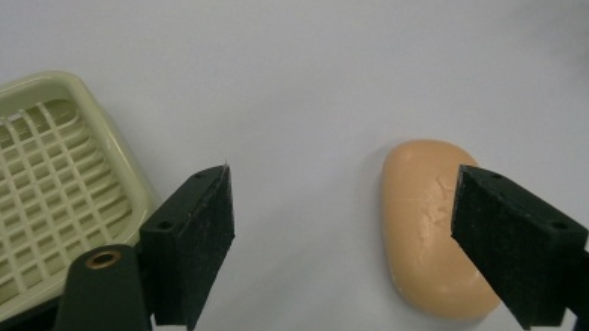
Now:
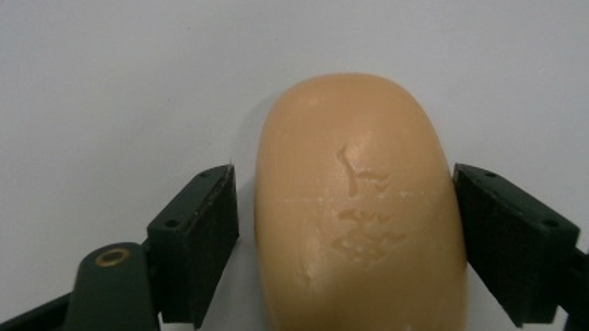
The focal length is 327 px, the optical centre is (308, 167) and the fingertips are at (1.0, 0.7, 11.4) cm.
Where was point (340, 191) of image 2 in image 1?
[438, 197]
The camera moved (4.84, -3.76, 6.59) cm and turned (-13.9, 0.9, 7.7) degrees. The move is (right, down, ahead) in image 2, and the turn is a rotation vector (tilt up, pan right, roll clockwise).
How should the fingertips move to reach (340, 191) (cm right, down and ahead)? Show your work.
Same point in image 1: (438, 197)
Lens distortion: small
Without the rotation = (438, 197) rotated by (13.9, -0.9, -7.7) degrees = (431, 100)
Shift in x = 431 - 340 = 91 px
Pixels from centre = 431 - 308 = 123 px
Depth = (focal length * move right - pixels from centre * move ahead) / shift = (327 * 4.84 - 123 * 6.59) / 91 = (1582.68 - 810.57) / 91 = 772.11 / 91 = 8.5 cm
Right of the camera = (x - centre x) * depth / focal length = (340 - 308) * 8.5 / 327 = 0.8 cm
Down from the camera = (y - centre y) * depth / focal length = (191 - 167) * 8.5 / 327 = 0.6 cm
Offset = (right, down, depth) - fingertips = (0.8, 0.6, 8.5) - (1.0, 0.7, 11.4) = (-0.2, -0.1, -2.9) cm
Between the fingers? maybe
